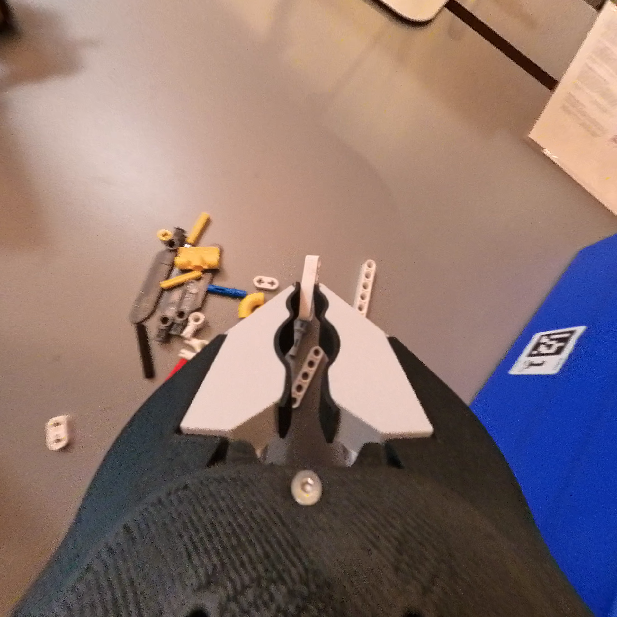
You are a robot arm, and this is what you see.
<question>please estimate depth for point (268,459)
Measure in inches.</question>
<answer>5.9</answer>
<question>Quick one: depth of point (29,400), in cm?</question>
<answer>13.4</answer>
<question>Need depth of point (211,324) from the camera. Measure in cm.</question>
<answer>16.0</answer>
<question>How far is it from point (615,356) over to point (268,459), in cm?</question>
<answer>18.2</answer>
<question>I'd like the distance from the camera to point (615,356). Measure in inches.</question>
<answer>4.8</answer>
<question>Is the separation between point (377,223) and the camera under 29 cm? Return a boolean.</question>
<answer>True</answer>
